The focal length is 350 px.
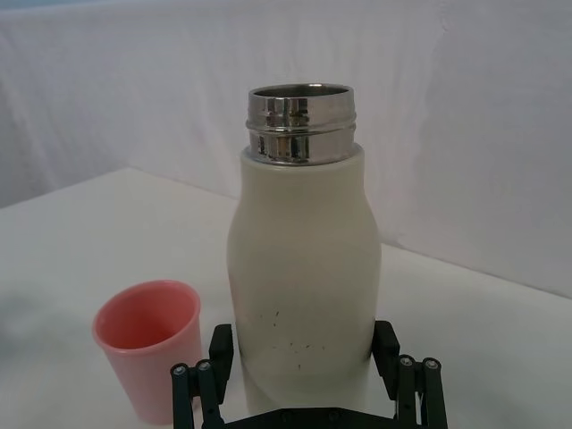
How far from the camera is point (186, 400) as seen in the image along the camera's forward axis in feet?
0.444

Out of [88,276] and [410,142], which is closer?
[410,142]

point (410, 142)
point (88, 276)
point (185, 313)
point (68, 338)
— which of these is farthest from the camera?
point (88, 276)

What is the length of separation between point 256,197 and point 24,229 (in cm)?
56.4

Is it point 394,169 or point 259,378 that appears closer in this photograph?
point 259,378

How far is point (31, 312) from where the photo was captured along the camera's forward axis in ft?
1.198

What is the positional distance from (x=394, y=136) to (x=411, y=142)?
2.0 cm

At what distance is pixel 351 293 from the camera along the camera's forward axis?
0.147 metres

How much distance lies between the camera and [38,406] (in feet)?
0.881

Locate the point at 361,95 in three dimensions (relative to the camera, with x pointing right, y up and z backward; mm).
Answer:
(80, 138, -387)

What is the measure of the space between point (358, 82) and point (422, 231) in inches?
7.24

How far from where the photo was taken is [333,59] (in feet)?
1.271

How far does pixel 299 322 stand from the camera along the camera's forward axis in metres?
0.138

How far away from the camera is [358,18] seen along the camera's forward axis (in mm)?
354

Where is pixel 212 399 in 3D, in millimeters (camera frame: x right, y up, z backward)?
(-30, -70, -137)

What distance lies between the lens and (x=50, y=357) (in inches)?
12.26

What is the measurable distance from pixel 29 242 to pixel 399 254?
51.1 centimetres

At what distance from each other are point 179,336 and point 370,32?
33.2 centimetres

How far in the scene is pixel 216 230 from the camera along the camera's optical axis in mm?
505

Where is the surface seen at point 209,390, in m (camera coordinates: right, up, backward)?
(-0.032, -0.068, -0.140)

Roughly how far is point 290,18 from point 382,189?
222mm

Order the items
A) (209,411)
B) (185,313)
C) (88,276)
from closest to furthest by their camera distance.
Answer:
(209,411) < (185,313) < (88,276)

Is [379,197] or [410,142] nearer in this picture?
[410,142]
